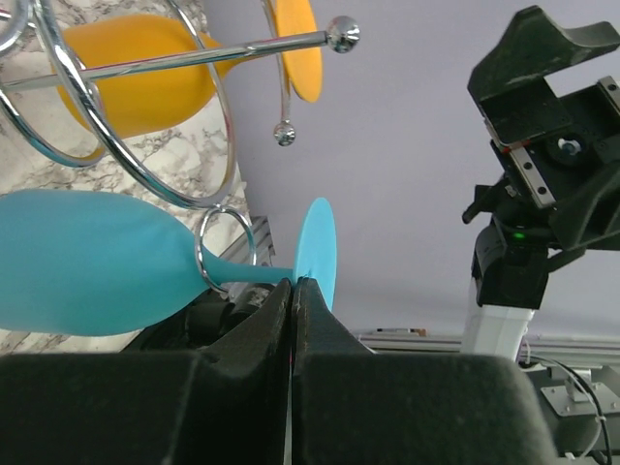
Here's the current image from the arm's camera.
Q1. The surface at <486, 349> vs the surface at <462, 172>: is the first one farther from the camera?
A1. No.

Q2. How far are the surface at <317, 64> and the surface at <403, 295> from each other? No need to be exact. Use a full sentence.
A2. The distance separating the surface at <317, 64> and the surface at <403, 295> is roughly 61 cm.

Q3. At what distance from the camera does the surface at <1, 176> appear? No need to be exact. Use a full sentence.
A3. The camera is separated from the surface at <1, 176> by 31 cm.

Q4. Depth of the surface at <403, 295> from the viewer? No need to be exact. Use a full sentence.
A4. From where the picture was taken, the surface at <403, 295> is about 79 cm away.

